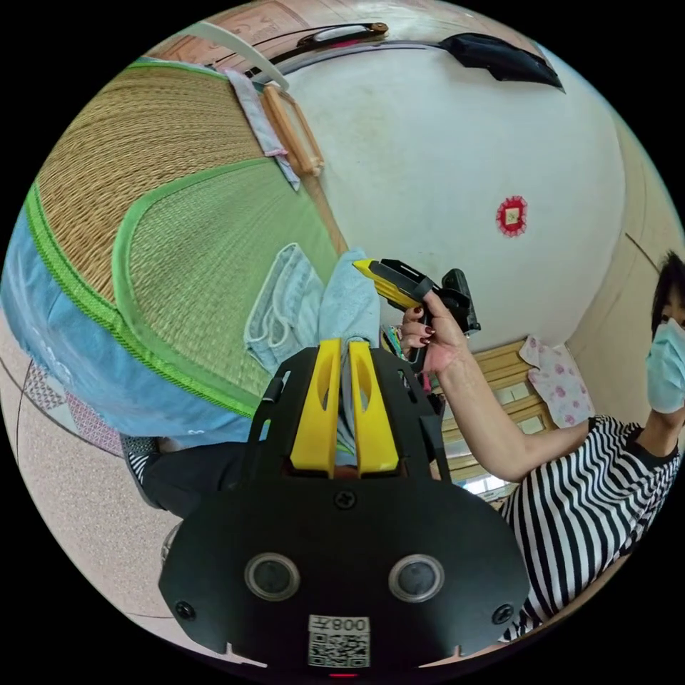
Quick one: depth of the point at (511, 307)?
1444 millimeters, roughly.
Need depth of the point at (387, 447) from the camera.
It's 67 millimeters away.
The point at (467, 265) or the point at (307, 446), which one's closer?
It's the point at (307, 446).
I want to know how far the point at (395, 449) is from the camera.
About 68 millimeters from the camera.
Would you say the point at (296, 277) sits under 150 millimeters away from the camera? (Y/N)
N
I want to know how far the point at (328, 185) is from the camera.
Roughly 808 millimeters from the viewpoint.
